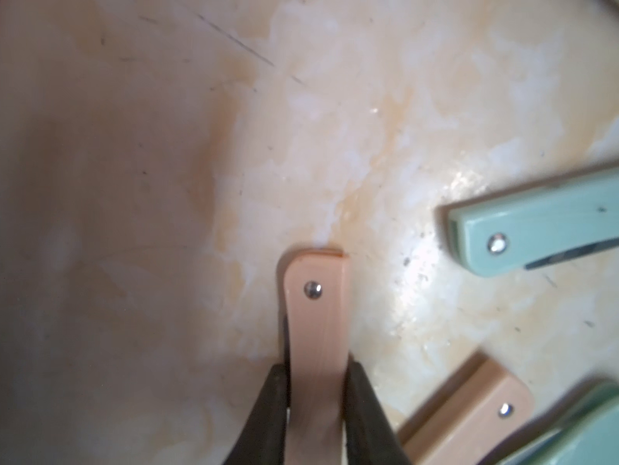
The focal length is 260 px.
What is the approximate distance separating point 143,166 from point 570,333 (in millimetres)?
157

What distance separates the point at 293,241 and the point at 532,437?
0.376 ft

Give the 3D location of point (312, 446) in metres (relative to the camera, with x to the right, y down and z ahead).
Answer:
(0.001, 0.067, 0.088)

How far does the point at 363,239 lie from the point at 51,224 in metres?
0.107

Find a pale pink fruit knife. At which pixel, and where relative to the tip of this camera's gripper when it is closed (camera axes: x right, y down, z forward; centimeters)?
(317, 313), offset (0.1, -2.6, -1.4)

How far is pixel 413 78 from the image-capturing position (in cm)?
7.9

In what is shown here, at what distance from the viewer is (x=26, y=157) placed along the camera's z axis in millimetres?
88

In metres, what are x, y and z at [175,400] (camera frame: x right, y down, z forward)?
(-0.051, 0.060, 0.101)

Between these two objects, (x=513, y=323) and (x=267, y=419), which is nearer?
(x=267, y=419)

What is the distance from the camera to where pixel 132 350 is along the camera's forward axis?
0.321 feet

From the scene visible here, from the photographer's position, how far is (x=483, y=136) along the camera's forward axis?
8.2 centimetres

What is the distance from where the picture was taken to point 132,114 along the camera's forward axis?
8.4 centimetres

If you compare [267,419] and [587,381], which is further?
[587,381]

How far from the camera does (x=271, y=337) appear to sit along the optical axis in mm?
95

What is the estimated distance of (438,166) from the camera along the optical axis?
0.084 m

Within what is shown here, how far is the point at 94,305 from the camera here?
3.76 inches

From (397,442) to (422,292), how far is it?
0.144 ft
